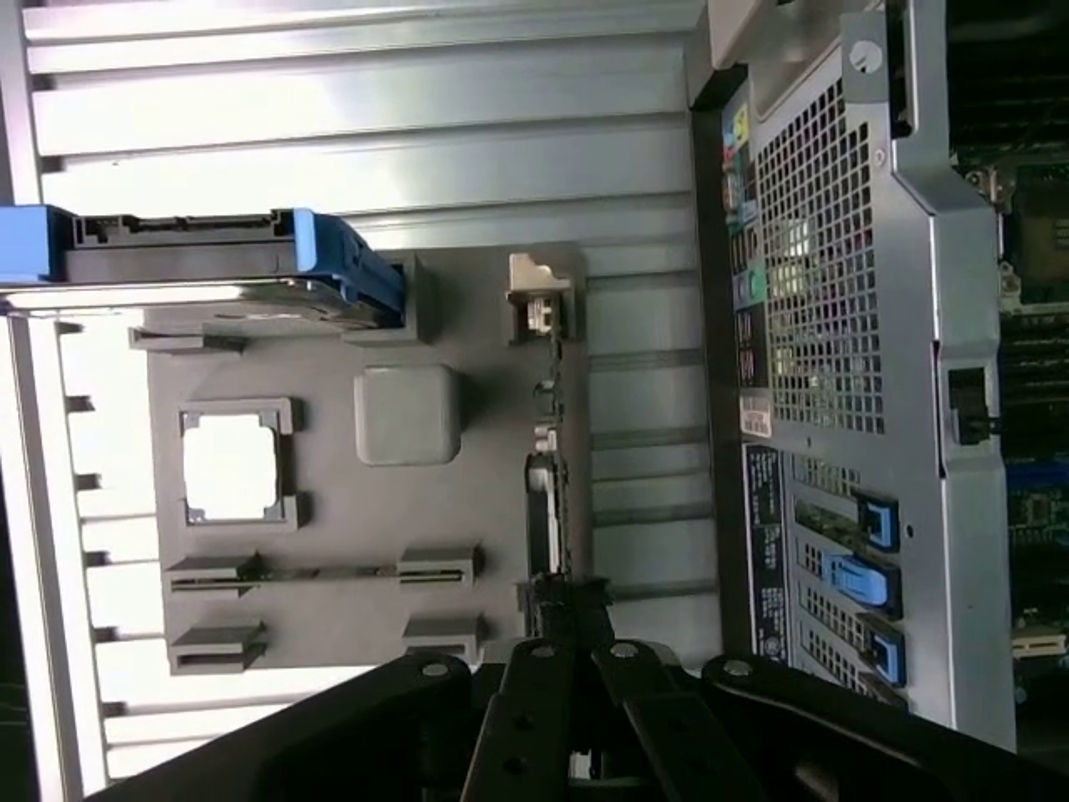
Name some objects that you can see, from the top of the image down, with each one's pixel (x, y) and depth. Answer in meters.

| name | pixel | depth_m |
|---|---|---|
| silver computer case | [877, 261] | 0.187 |
| gray square block | [405, 415] | 0.185 |

